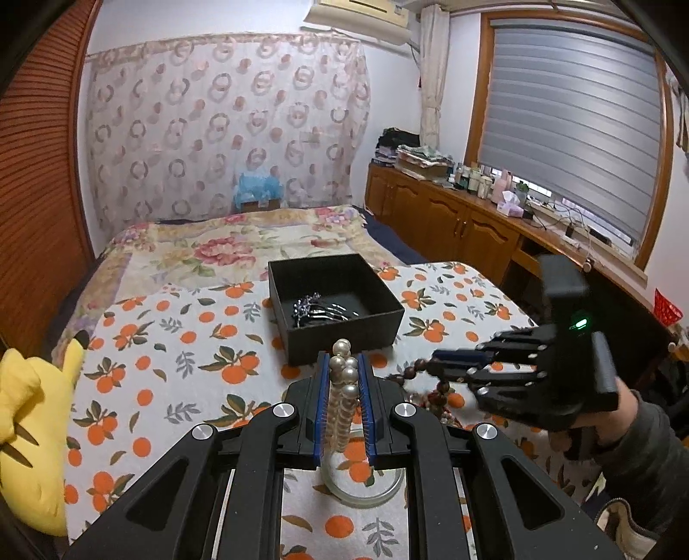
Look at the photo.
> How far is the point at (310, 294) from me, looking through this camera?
14.4 in
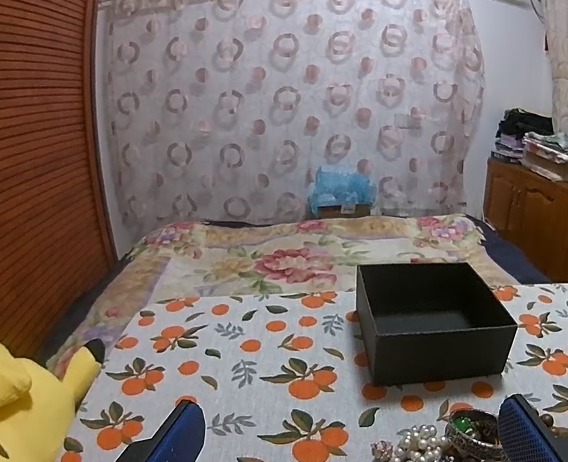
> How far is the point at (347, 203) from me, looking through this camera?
80.0 in
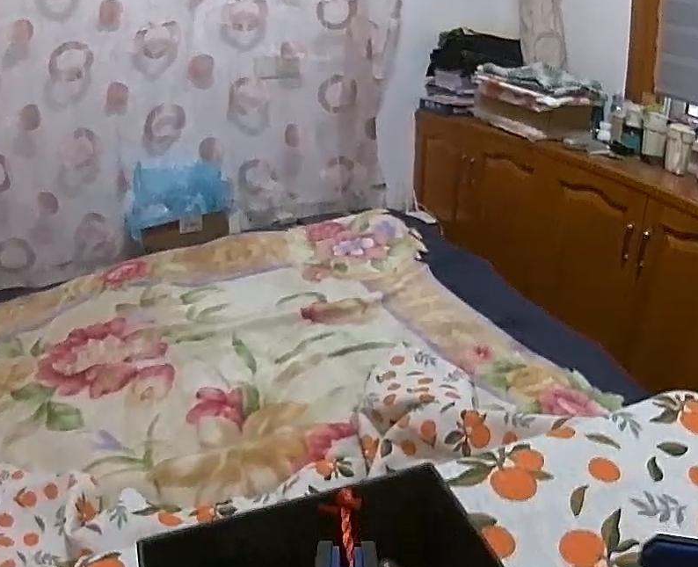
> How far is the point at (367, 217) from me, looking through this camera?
57.7 in
